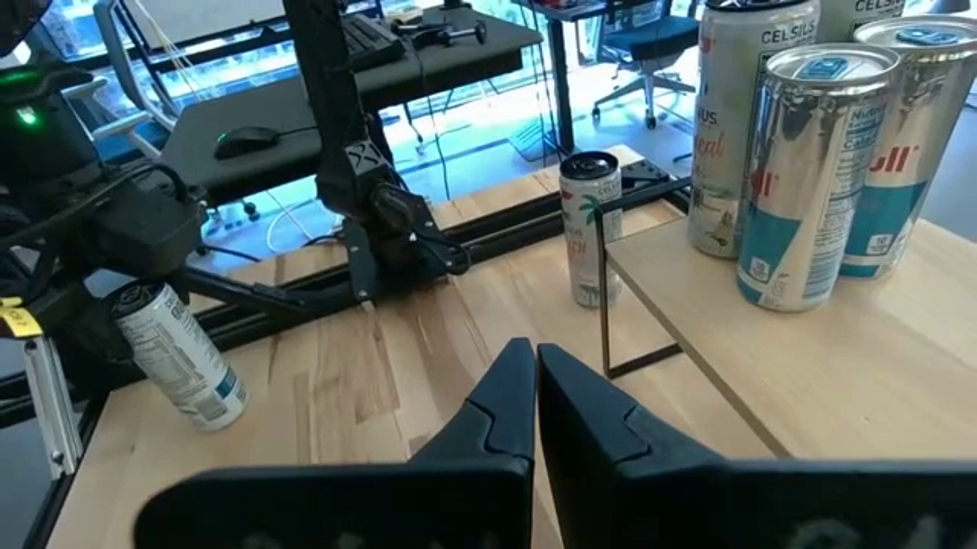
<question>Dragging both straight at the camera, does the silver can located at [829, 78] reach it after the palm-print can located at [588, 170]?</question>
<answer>No</answer>
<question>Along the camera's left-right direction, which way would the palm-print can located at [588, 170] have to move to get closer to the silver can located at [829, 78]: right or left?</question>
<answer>Right</answer>
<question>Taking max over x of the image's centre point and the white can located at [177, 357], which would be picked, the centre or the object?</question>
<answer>The centre</answer>
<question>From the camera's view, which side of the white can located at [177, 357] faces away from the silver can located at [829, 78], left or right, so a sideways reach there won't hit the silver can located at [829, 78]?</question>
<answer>Left</answer>
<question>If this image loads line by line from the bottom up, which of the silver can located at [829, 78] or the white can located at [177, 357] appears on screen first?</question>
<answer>The white can</answer>
